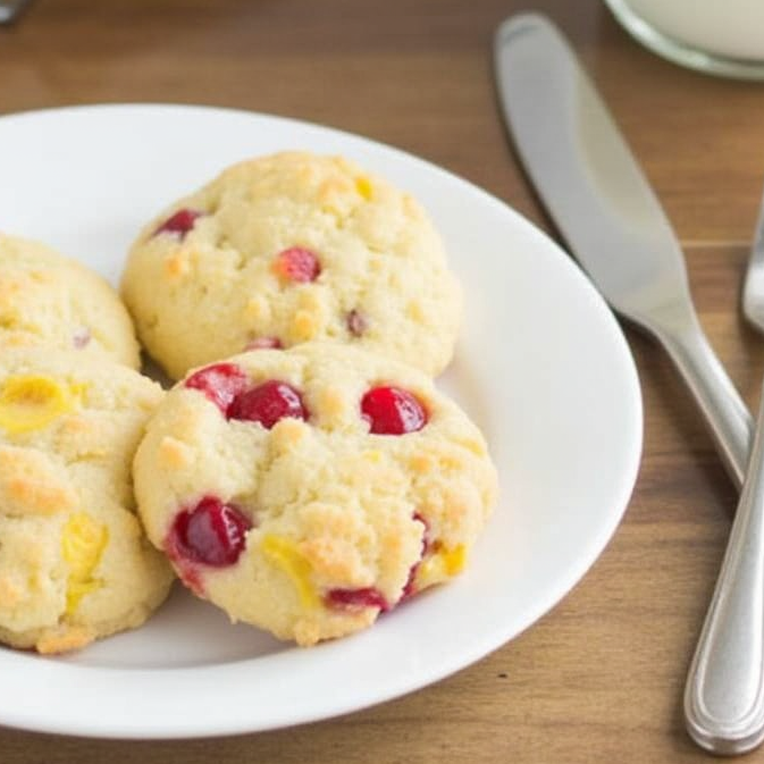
Input: How broad is the cookie at pixel (x=312, y=486) in centimeters? Reply in plain English.
Output: Close to 6.9 centimeters.
Input: how far is the fork handle at pixel (x=748, y=592) from the cookie at pixel (x=312, y=486) in real life
Use centimeters. Reply in plain English.
Output: Estimated: 9.4 centimeters.
Input: how long is the red cherry piece at pixel (x=268, y=404) actually, not in the image
Use centimeters. Reply in plain English.
Output: I'd guess 1.5 centimeters.
Input: How much is the width of the red cherry piece at pixel (x=268, y=404) in centimeters? Reply in plain English.
Output: I'd estimate 0.9 centimeters.
Input: Which is further off, the butter knife at pixel (x=658, y=302) or the yellow lemon piece at pixel (x=82, y=555)? Reply in plain English.
Output: The butter knife.
Input: Before I go further, how long is the yellow lemon piece at pixel (x=82, y=555) in centimeters? Reply in plain English.
Output: About 1.9 centimeters.
